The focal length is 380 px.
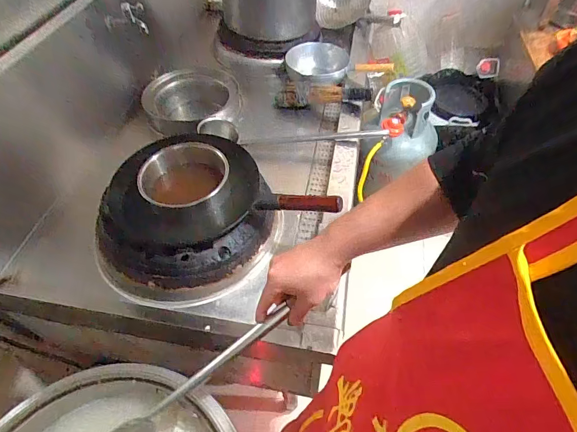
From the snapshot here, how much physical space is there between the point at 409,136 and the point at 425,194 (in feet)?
3.793

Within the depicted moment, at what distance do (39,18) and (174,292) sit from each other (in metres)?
1.003

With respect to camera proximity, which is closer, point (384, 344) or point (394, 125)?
point (384, 344)

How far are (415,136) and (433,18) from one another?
0.605 meters

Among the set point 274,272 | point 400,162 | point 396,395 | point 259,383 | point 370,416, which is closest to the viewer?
point 396,395

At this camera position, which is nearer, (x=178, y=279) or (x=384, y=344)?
(x=384, y=344)

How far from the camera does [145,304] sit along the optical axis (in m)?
0.801

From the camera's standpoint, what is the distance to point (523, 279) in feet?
0.636

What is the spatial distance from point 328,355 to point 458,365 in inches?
21.53

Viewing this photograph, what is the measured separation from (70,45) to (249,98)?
68.6 centimetres

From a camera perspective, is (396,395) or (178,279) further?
(178,279)

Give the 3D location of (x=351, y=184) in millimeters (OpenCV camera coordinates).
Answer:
(172, -86, 1025)

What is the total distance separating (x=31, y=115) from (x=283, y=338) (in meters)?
1.231

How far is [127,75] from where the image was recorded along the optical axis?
1.345 m

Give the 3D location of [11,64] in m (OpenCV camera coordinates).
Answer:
(-0.905, -0.496, 1.226)

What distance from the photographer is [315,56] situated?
1477 millimetres

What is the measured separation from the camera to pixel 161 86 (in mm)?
1402

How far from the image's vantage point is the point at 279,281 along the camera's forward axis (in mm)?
504

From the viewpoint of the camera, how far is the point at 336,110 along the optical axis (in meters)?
1.255

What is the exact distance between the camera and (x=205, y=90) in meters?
1.413

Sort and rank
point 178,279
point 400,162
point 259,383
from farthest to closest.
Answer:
1. point 400,162
2. point 259,383
3. point 178,279

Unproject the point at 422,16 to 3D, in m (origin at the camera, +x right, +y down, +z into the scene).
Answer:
(0.583, -0.873, 1.636)

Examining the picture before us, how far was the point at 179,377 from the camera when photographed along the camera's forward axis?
26.82 inches
